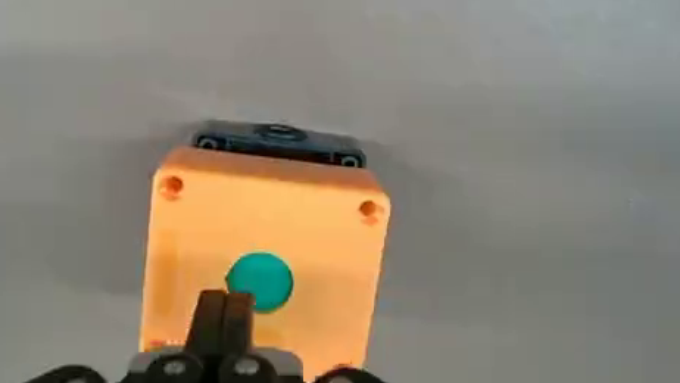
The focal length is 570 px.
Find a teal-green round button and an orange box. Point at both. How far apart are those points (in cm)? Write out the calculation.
Teal-green round button: at (261, 274), depth ~ 19.1 cm
Orange box: at (221, 205), depth ~ 18.8 cm
Offset across the image ~ 2.7 cm
Depth offset = 19.1 - 18.8 = 0.3 cm
Total distance = sqrt(offset across the image**2 + depth offset**2) = sqrt(2.7**2 + 0.3**2) = 2.7 cm
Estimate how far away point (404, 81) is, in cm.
25.2
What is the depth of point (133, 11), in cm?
25.1
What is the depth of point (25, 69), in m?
0.257
